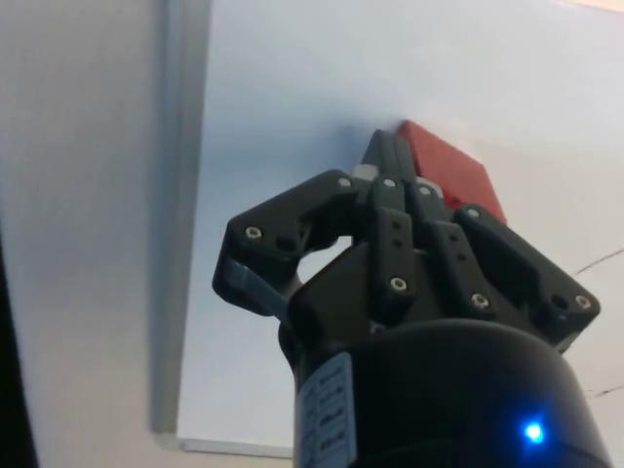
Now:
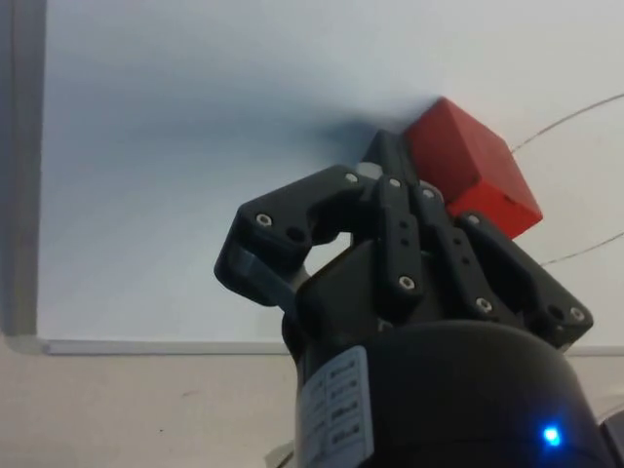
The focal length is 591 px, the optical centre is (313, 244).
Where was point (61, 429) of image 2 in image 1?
out of view
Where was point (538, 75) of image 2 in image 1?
[578, 222]
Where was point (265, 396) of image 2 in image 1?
out of view
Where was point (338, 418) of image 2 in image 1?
moved
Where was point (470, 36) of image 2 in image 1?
[511, 196]
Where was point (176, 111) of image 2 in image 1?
hidden
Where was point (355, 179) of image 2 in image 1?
moved
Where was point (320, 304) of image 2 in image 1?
moved
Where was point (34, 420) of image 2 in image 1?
out of view
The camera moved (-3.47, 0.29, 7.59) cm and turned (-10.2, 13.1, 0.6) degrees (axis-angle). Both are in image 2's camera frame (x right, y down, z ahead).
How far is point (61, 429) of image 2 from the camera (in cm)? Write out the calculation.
Match in image 1: out of view, so can't triangulate
Estimated depth ~ 49.3 cm
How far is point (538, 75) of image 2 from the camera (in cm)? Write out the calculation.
Match in image 1: (578, 222)
Lens distortion: small
Corrected for the turn = (578, 222) rotated by (10.2, -13.1, -0.6) degrees = (431, 118)
Disparity in x = 431 - 538 = -107 px
Pixels from centre = 431 - 313 = 118 px
Depth = (focal length * move right - pixels from centre * move ahead) / disparity = (591 * (-3.47) - 118 * 7.59) / (-107) = (-2050.77 - 895.62) / (-107) = -2946.39 / (-107) = 27.5 cm
